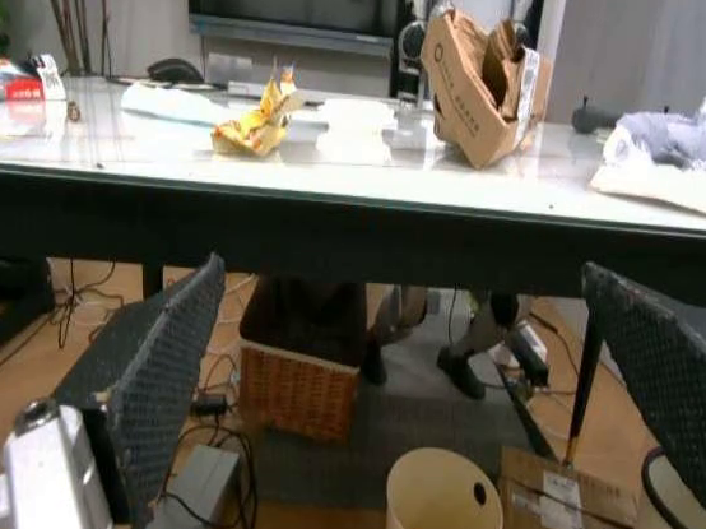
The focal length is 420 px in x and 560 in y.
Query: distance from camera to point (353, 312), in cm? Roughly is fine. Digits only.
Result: 134
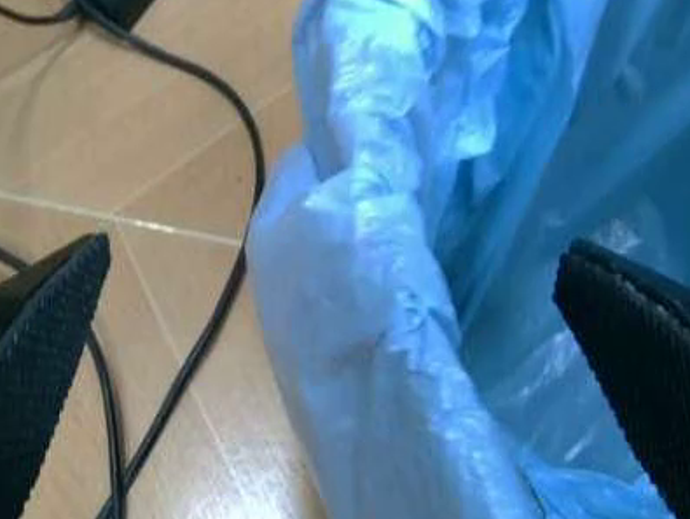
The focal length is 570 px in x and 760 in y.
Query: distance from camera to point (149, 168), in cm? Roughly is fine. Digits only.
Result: 41
